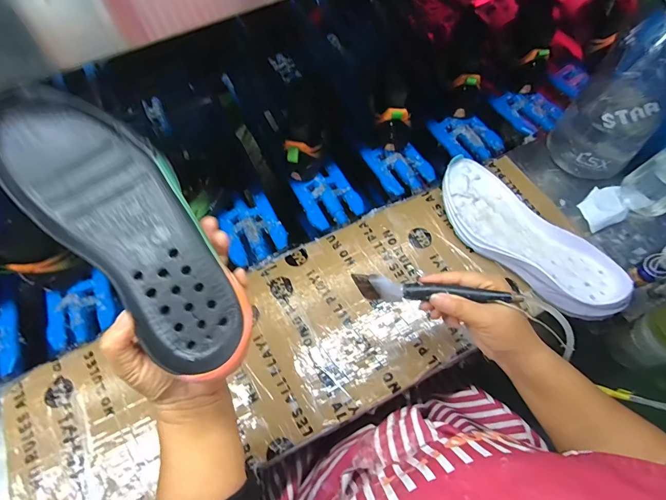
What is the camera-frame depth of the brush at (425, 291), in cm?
36.5
